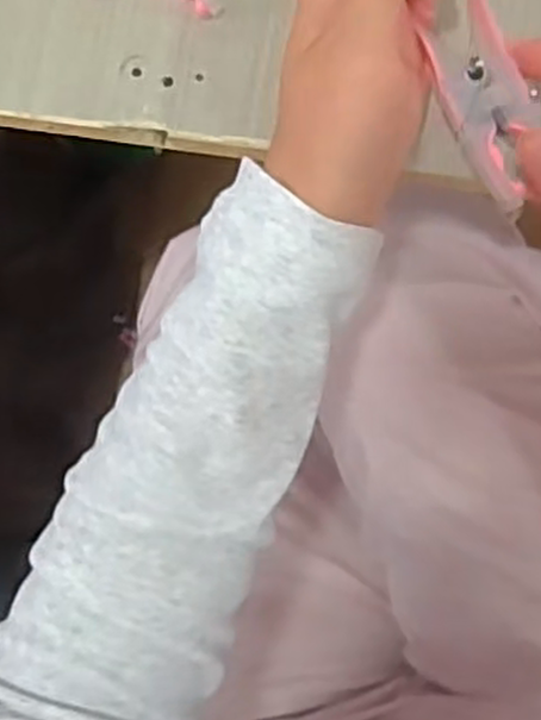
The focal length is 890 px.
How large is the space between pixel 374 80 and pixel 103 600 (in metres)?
0.17

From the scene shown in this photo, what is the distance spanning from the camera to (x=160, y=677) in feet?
0.95

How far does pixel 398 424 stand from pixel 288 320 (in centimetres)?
11.9

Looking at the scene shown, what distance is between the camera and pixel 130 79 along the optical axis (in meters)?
0.30

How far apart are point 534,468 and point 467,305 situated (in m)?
0.07

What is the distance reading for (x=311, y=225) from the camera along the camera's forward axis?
247 millimetres

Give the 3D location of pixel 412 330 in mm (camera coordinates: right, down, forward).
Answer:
(57, -13, 359)

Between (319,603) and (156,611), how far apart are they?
0.22 m

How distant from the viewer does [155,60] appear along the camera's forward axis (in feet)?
1.00

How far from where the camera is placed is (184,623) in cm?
28.7

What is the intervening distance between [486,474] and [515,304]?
73mm

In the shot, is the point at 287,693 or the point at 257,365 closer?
the point at 257,365

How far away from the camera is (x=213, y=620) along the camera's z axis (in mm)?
293

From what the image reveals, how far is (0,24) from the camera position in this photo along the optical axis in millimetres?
311

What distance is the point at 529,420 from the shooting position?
37.3cm

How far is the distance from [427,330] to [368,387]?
33 mm

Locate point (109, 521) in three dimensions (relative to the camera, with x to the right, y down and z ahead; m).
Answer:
(-0.049, 0.048, 0.280)

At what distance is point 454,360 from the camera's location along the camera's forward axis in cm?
36.1

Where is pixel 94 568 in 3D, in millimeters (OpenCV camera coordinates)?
(-53, 62, 279)
